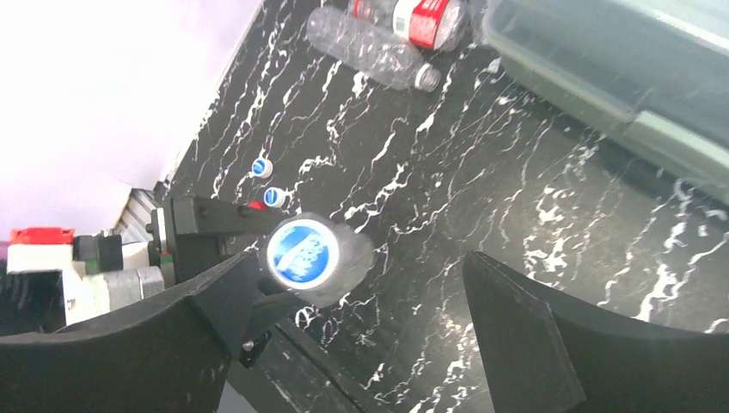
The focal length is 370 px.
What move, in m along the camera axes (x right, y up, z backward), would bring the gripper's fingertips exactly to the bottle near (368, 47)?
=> 0.006, 0.232, -0.337
